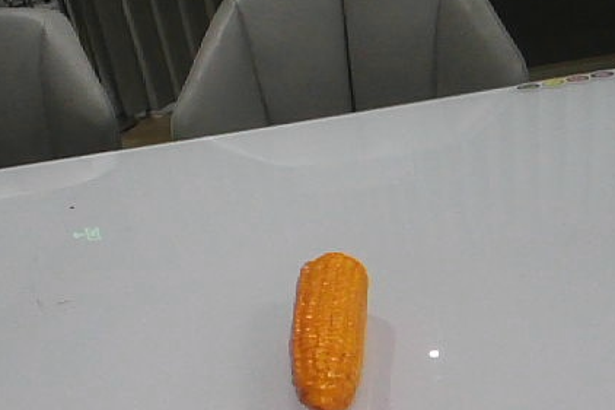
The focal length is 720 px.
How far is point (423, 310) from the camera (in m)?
0.469
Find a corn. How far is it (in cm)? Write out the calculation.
Position in the image: (328, 323)
Edges: (291, 330), (364, 336)
Span in the image = sqrt((364 - 291)^2 + (336 - 330)^2) = 73 px
Actual span ≈ 4.1 cm
Depth = focal length * actual span / span in the image = 720 * 4.1 / 73 = 40.4 cm
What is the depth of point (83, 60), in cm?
110.9
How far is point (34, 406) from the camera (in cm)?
44.7
